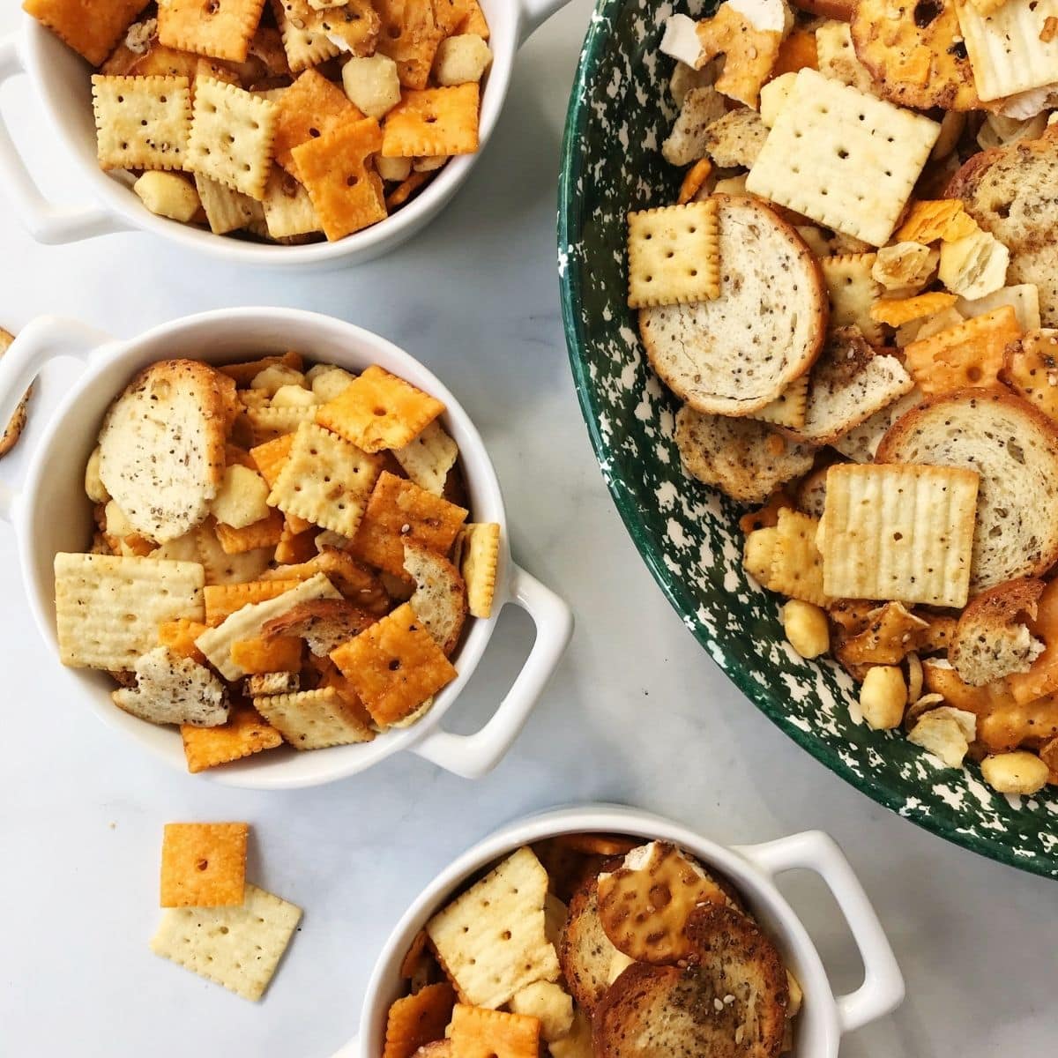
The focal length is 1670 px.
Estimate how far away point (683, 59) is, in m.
0.416
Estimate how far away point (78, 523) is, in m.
0.440
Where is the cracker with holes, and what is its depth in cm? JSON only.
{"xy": [843, 158], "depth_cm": 40.5}
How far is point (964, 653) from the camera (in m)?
0.403
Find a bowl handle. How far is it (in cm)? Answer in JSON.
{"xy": [518, 695], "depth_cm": 41.3}
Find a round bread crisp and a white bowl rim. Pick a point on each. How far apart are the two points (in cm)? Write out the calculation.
Round bread crisp: at (742, 317), depth ≈ 41.5 cm
White bowl rim: at (309, 328), depth ≈ 42.8 cm
Offset across the image ≈ 11.0 cm
Depth offset = 42.8 - 41.5 = 1.3 cm
Total distance = sqrt(offset across the image^2 + depth offset^2) = sqrt(11.0^2 + 1.3^2) = 11.1 cm
